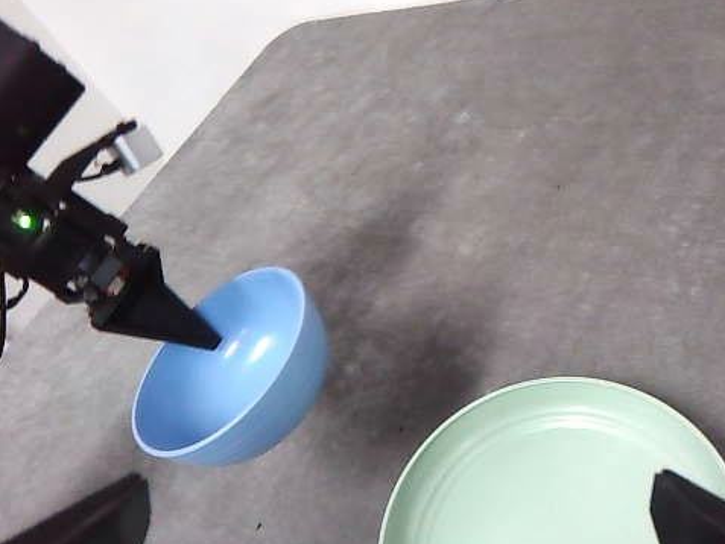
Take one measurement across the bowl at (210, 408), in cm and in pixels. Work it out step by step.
Physical size ≈ 12.1 cm
Edges: (166, 458), (308, 295)
Size in the image = √((308 − 166)² + (458 − 295)²) = 216 px
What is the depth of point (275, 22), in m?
1.00
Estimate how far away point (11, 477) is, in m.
0.64
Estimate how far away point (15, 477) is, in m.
0.64
